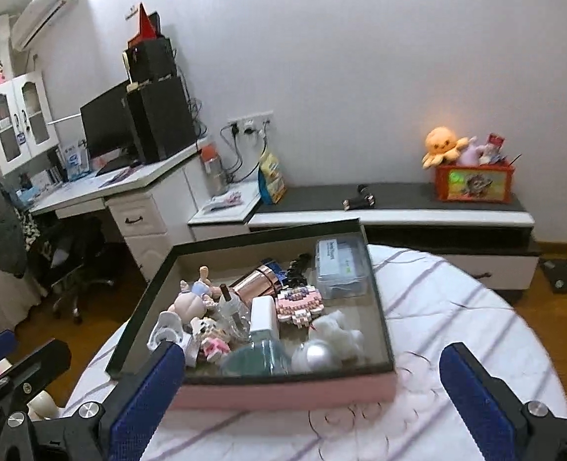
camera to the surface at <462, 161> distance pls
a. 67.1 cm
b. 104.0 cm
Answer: b.
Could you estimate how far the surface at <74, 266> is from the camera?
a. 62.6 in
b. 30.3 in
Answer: a.
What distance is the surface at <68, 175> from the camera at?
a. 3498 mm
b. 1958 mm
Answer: b.
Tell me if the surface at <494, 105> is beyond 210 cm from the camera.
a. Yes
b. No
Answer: b.
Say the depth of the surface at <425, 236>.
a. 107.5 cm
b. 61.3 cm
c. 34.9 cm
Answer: a.
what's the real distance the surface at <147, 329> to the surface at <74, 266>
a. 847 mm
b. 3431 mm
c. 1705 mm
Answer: c.
